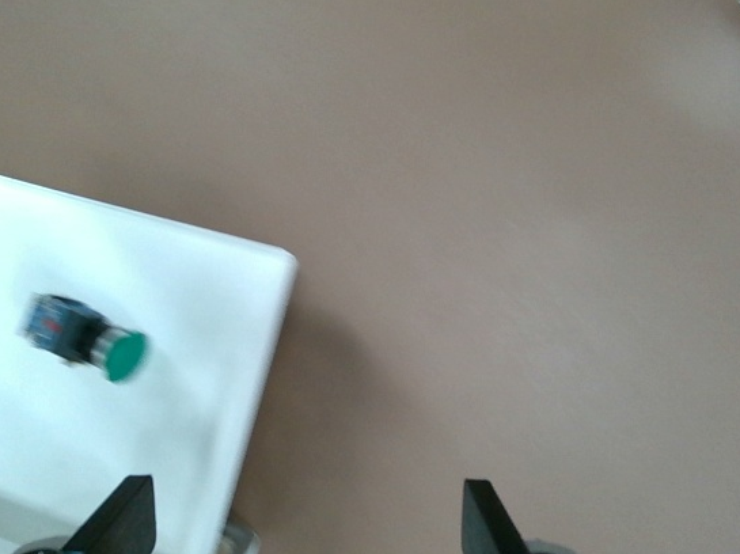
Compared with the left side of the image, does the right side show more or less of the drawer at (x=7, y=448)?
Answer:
Less
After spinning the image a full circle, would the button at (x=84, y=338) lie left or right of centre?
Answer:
Left
